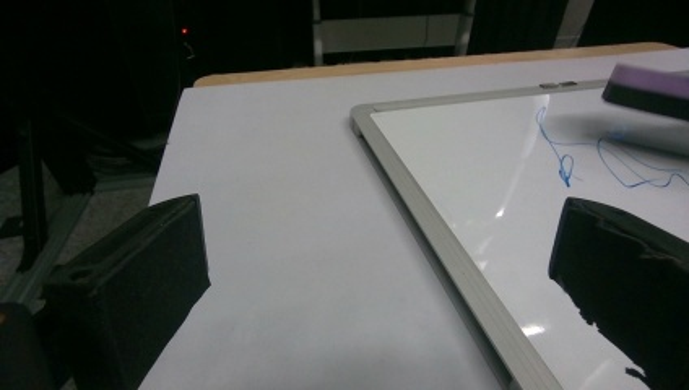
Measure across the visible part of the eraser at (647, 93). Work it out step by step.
Physical size ≈ 2.9 cm
Edge pixels: (645, 111), (650, 71)
Apparent size = √((650 - 645)² + (111 - 71)²) = 40 px
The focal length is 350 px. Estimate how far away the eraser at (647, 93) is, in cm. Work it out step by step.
Depth = focal length · physical size / apparent size = 350 · 2.9 / 40 = 25.4 cm
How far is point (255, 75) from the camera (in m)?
0.487
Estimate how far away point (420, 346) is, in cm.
16.6
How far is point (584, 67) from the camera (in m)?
0.463
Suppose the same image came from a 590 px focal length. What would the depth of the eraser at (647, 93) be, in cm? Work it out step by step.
Depth = focal length · physical size / apparent size = 590 · 2.9 / 40 = 42.8 cm
